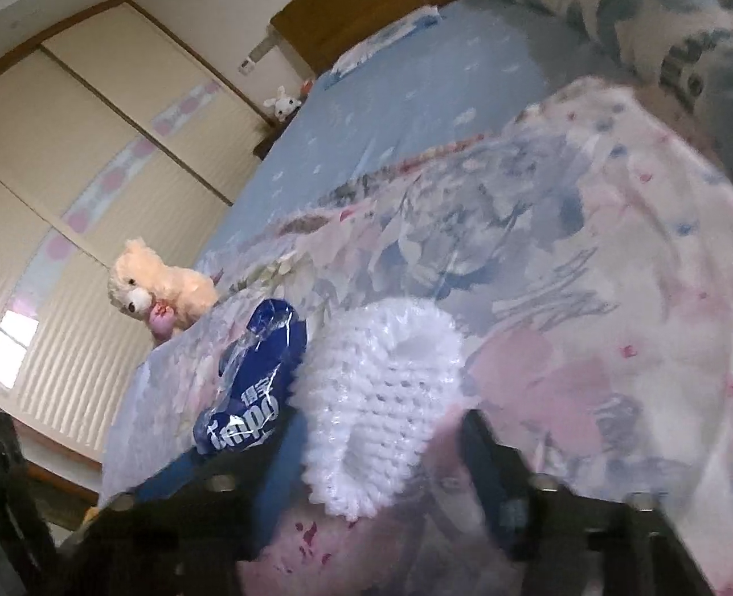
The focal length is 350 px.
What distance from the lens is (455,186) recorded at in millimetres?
213

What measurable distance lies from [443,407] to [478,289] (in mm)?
58

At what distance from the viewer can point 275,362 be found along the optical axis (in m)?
0.169

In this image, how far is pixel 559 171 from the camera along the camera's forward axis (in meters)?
0.160

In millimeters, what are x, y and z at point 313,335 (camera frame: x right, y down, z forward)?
(-34, 24, 226)

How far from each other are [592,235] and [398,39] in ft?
5.244

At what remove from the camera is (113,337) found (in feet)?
3.906

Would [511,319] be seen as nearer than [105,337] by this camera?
Yes

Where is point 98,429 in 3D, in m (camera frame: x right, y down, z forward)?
(-1.089, 0.499, 1.030)

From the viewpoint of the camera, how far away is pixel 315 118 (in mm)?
1157

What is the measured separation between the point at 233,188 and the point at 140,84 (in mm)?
953

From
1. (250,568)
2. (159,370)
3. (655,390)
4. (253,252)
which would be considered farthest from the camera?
(253,252)

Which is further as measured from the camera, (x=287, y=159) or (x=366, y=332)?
(x=287, y=159)

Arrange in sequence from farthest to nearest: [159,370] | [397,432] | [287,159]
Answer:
[287,159]
[159,370]
[397,432]

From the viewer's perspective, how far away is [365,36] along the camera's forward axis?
160.2cm

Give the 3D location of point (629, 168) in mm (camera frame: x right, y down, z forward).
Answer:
(128, -67, 128)

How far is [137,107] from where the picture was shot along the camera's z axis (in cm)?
144.6

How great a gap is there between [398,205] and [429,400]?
160 millimetres

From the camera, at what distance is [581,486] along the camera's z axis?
8.1 centimetres

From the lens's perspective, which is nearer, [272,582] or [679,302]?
[679,302]

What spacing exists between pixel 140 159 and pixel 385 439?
6.436 ft

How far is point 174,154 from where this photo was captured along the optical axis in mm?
1624

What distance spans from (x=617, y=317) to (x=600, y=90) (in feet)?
0.598
